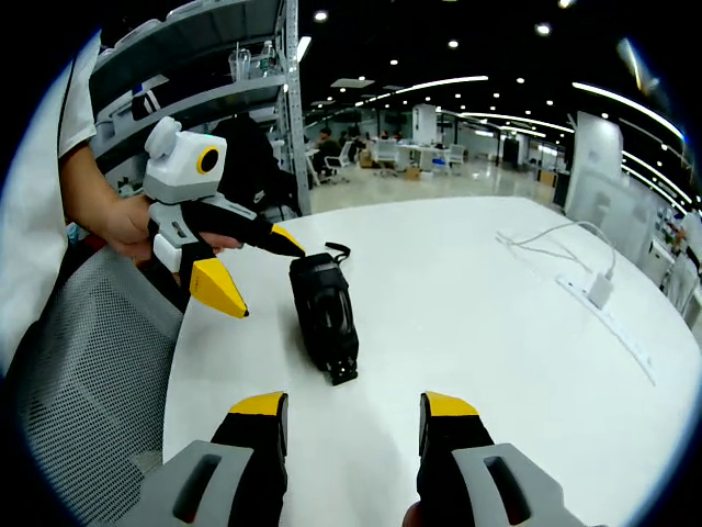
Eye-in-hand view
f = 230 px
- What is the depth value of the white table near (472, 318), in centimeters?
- 23.7 centimeters.
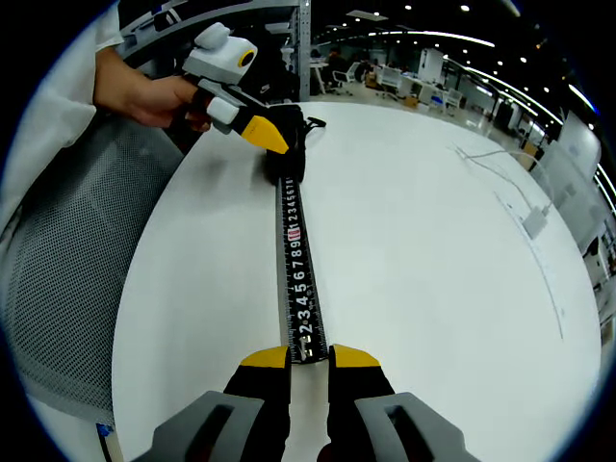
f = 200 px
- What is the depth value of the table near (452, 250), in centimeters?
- 18.1 centimeters.
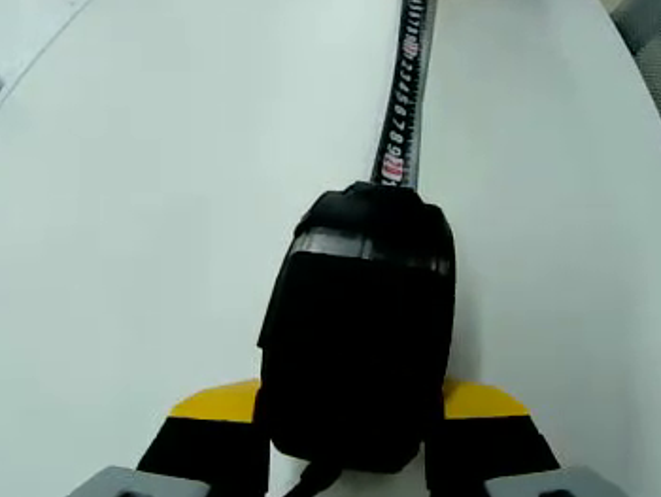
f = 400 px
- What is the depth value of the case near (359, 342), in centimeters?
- 8.2 centimeters.
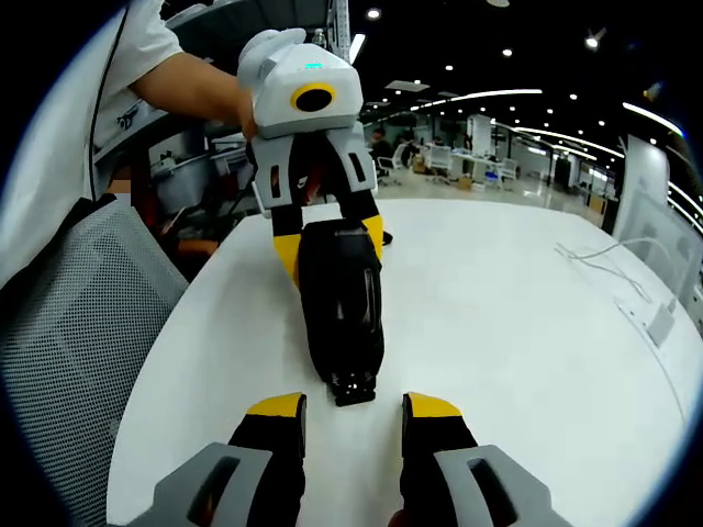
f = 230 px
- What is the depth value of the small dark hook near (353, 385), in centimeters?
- 12.7 centimeters.
